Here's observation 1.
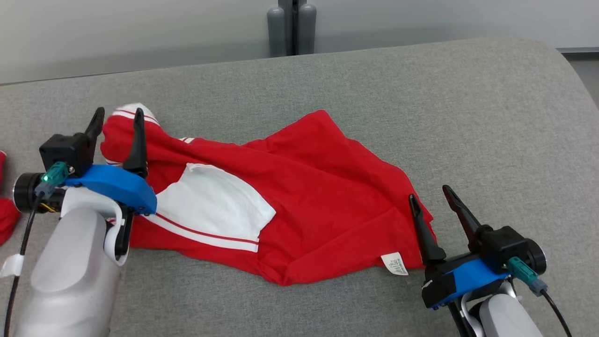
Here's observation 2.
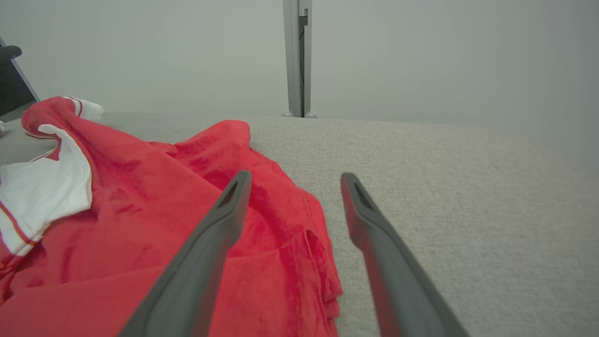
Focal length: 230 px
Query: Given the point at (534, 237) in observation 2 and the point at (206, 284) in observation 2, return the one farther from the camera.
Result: point at (534, 237) in observation 2
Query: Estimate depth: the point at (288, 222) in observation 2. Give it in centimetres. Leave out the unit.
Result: 16.7
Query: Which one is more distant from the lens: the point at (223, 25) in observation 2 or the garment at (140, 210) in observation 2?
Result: point at (223, 25) in observation 2
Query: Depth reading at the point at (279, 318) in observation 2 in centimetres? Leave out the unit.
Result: 12.6
